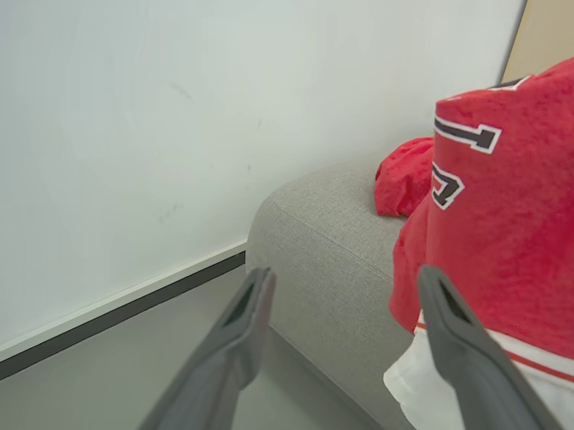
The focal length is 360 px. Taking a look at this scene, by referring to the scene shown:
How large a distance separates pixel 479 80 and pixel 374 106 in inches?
26.56

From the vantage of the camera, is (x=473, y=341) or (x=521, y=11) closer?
(x=473, y=341)

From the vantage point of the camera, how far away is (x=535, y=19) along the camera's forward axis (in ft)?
4.103

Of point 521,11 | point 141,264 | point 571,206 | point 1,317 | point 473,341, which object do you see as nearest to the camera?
point 473,341

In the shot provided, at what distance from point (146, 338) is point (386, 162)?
1.941 feet

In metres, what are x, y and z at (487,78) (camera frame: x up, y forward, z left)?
(0.574, 1.419, -0.829)

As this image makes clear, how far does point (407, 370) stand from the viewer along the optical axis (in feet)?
0.767

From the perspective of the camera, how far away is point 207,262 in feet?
2.855

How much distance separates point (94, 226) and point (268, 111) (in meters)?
0.411

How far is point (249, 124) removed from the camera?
796mm

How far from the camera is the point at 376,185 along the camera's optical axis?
505 mm

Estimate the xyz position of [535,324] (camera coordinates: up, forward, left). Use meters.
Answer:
(-0.061, 0.176, -0.139)

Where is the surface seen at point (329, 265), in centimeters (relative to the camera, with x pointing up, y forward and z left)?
(-7.0, 48.4, -5.9)

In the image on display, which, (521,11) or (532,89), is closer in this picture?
(532,89)

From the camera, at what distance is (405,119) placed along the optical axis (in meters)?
1.164

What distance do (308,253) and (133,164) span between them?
0.371 m

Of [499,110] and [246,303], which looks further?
[499,110]

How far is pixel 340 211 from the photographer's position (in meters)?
0.523

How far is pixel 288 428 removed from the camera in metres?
0.576

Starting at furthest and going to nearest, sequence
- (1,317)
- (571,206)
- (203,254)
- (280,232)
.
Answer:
(203,254)
(1,317)
(280,232)
(571,206)

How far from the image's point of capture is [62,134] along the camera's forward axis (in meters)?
0.593

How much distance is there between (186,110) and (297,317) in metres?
0.428

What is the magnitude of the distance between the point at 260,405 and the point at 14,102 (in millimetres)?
590
